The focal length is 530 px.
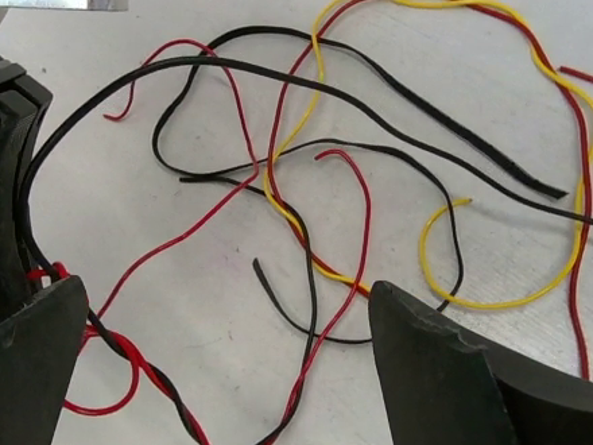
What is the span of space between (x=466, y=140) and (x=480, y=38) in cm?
7.0

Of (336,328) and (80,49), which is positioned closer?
(336,328)

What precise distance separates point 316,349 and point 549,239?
0.473 feet

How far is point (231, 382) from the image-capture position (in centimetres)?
33.0

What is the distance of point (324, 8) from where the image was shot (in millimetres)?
386

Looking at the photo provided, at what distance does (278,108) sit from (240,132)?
3.4 cm

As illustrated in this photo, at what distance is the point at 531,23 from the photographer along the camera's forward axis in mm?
337

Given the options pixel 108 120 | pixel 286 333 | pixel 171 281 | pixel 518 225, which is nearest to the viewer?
pixel 518 225

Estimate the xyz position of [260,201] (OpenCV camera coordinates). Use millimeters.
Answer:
(-25, -14, 359)

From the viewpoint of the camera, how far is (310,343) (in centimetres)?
32.0

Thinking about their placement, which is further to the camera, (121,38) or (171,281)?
(121,38)

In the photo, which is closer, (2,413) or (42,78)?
(2,413)

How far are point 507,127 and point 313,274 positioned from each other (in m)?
0.14

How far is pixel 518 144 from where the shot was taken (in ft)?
1.05

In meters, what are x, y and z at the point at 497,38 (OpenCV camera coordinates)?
(0.125, -0.114, 0.341)

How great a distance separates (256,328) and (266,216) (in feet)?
0.24

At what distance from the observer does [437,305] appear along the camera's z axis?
307mm

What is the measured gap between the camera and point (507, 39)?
13.36 inches

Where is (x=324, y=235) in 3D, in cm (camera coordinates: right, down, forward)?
(1.7, 0.8, 33.9)

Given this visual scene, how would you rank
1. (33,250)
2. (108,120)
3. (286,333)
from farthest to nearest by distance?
(108,120) > (286,333) > (33,250)

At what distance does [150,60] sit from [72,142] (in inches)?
3.72

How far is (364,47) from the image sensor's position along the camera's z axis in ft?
1.21

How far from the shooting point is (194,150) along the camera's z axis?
38.7 centimetres
